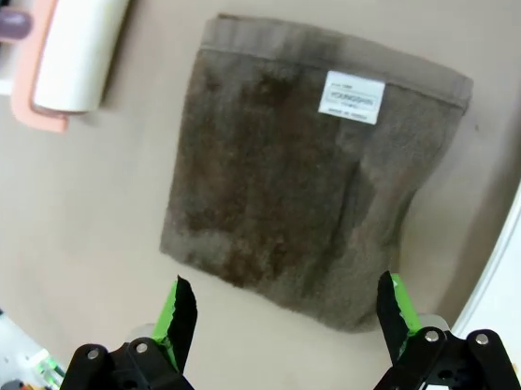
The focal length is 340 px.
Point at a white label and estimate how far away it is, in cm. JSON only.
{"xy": [351, 97], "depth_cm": 17.4}
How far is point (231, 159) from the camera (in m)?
0.205
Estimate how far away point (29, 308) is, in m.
0.329
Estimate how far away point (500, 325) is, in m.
0.176
